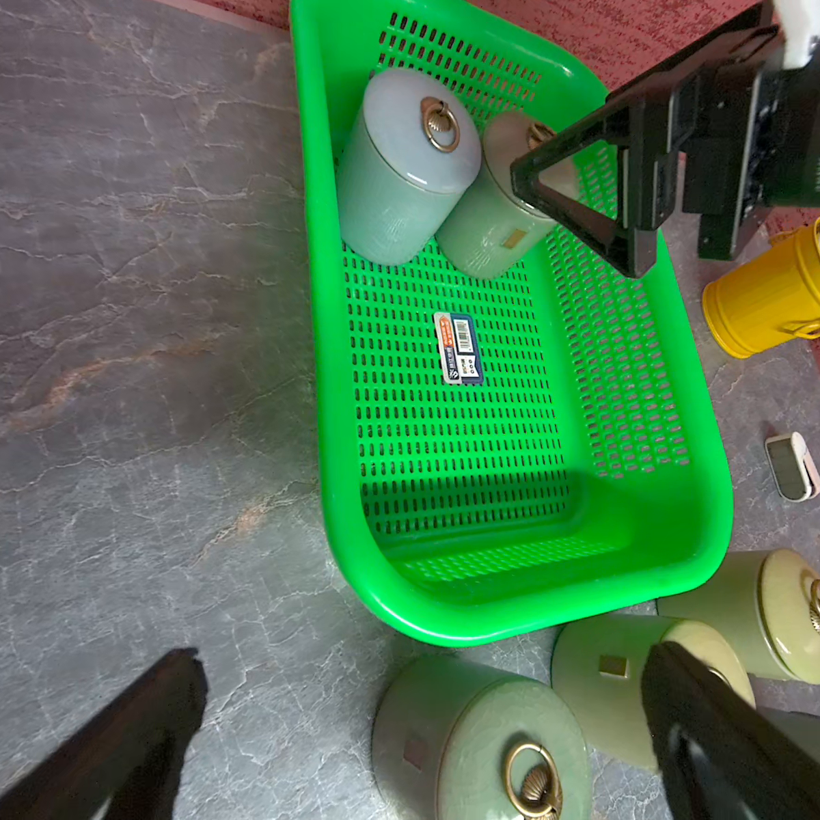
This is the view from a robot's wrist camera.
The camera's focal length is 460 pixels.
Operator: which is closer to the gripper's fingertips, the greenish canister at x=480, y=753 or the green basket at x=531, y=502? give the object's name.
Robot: greenish canister
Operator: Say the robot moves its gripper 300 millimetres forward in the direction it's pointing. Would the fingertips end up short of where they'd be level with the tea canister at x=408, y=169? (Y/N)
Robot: N
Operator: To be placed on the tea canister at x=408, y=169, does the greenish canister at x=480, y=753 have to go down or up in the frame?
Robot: up
